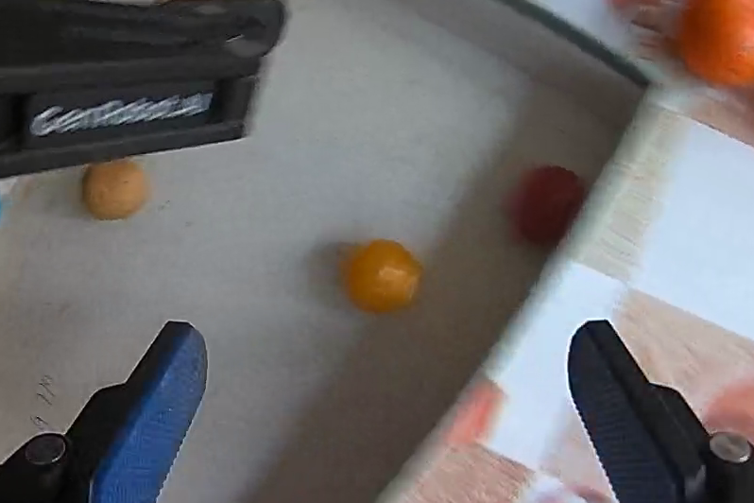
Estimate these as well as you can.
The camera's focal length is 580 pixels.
How wide is the small red tomato at (549, 194) where the fingers would close on it?
2.1 cm

Along the viewing direction, how far away is the small red tomato at (549, 194)?
(a) 17.9 cm
(b) 26.3 cm
(c) 38.6 cm
a

